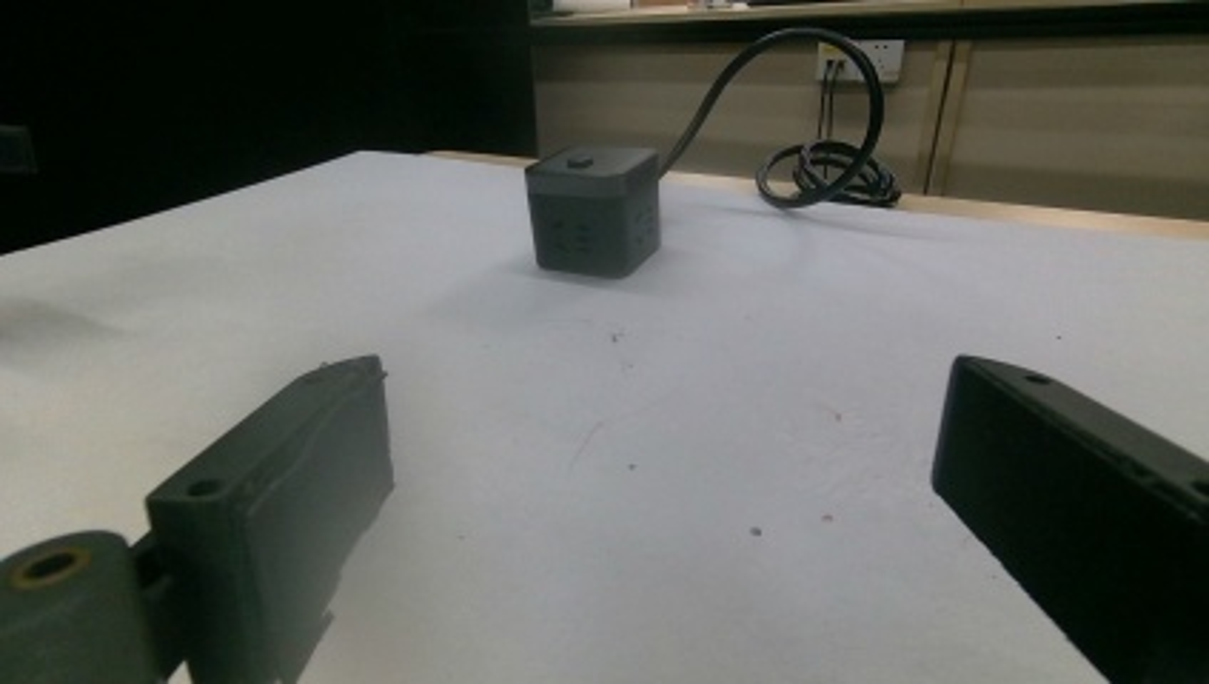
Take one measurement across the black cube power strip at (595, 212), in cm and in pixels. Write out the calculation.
Actual size ≈ 7.0 cm
Opposite edges: (533, 215), (658, 211)
Apparent size = sqrt((658 - 533)^2 + (215 - 211)^2) = 125 px
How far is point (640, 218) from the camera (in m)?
0.338
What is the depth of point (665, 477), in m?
0.203
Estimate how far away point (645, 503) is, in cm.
19.4
